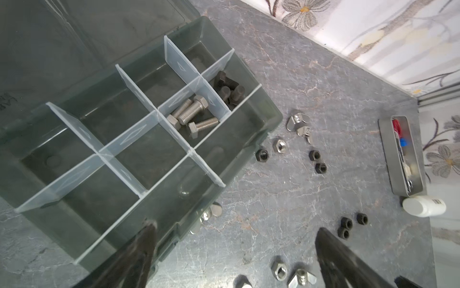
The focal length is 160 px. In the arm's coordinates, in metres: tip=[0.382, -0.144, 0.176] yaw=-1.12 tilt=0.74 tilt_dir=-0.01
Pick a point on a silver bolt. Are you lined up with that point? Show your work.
Silver bolt: at (209, 123)
Going straight down, the gripper lands at: (192, 197)
Offset right in the image ≈ 0.021 m
Offset up in the image ≈ 0.107 m
Image right, in the arm's axes = (cos(yaw), sin(yaw)) = (cos(-1.12), sin(-1.12)) = (0.436, -0.900)
Image up, in the arm's axes = (-sin(yaw), cos(yaw)) = (0.900, 0.436)
Move = offset right × image right + offset up × image up = 0.021 × (0.436, -0.900) + 0.107 × (0.900, 0.436) = (0.105, 0.028) m
New position = tip + move = (0.382, -0.144) + (0.105, 0.028) = (0.487, -0.116) m
Length of the move = √(0.105² + 0.028²) = 0.109 m
Lined up (within 0.02 m)? 0.109 ≥ 0.02, so no
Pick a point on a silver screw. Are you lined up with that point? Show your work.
Silver screw: at (200, 104)
Going straight down, the gripper lands at: (192, 197)
Offset right in the image ≈ 0.002 m
Offset up in the image ≈ 0.131 m
Image right, in the arm's axes = (cos(yaw), sin(yaw)) = (cos(-1.12), sin(-1.12)) = (0.436, -0.900)
Image up, in the arm's axes = (-sin(yaw), cos(yaw)) = (0.900, 0.436)
Move = offset right × image right + offset up × image up = 0.002 × (0.436, -0.900) + 0.131 × (0.900, 0.436) = (0.119, 0.055) m
New position = tip + move = (0.382, -0.144) + (0.119, 0.055) = (0.501, -0.089) m
Length of the move = √(0.119² + 0.055²) = 0.131 m
Lined up (within 0.02 m)? 0.131 ≥ 0.02, so no
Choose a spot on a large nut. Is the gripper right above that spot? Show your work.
Large nut: at (278, 267)
Going straight down, the gripper lands at: (192, 197)
Offset right in the image ≈ 0.144 m
Offset up in the image ≈ -0.112 m
Image right, in the arm's axes = (cos(yaw), sin(yaw)) = (cos(-1.12), sin(-1.12)) = (0.436, -0.900)
Image up, in the arm's axes = (-sin(yaw), cos(yaw)) = (0.900, 0.436)
Move = offset right × image right + offset up × image up = 0.144 × (0.436, -0.900) + (-0.112) × (0.900, 0.436) = (-0.038, -0.178) m
New position = tip + move = (0.382, -0.144) + (-0.038, -0.178) = (0.344, -0.322) m
Length of the move = √((-0.038)² + (-0.178)²) = 0.182 m
Lined up (within 0.02 m)? 0.182 ≥ 0.02, so no
